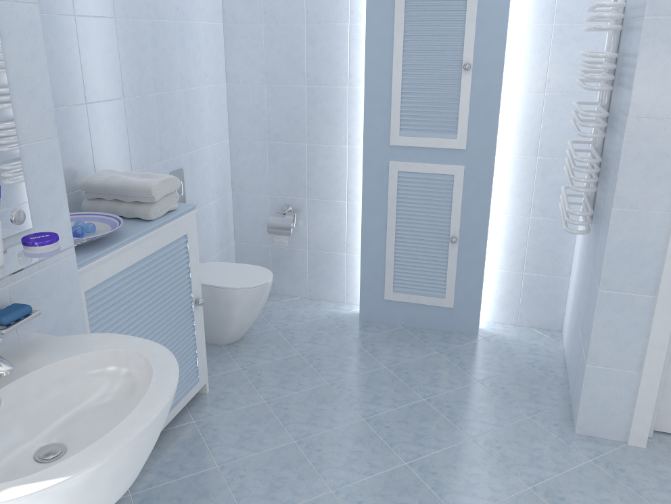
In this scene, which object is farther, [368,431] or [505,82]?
[505,82]

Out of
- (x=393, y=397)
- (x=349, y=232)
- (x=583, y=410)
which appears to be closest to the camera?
(x=583, y=410)

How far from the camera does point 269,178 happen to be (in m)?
3.70

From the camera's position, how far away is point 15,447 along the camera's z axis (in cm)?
135

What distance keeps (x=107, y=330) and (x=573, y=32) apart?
256 cm

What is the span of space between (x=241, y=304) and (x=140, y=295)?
922 mm

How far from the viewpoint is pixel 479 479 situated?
2.30m

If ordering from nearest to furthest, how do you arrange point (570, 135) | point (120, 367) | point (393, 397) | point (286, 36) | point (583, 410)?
point (120, 367) → point (583, 410) → point (393, 397) → point (570, 135) → point (286, 36)

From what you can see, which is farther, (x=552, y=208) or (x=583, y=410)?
(x=552, y=208)

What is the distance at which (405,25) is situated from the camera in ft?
9.83

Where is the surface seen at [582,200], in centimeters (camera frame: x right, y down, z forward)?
(132, -28, 320)

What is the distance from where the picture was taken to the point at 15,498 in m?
1.03

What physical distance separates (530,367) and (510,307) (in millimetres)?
509

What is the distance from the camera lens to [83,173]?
247 centimetres

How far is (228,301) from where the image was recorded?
312cm

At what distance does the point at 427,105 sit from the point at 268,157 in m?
1.06

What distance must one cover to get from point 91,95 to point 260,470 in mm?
1659

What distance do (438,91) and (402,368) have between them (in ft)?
4.67

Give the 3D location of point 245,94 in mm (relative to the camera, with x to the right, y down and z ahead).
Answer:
(-533, -936, 3573)

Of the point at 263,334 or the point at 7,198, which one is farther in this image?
the point at 263,334

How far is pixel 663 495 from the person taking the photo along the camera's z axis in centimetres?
223

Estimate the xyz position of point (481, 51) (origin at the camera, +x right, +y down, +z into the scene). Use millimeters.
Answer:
(714, -983, 2941)

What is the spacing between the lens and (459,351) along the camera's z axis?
3251 millimetres
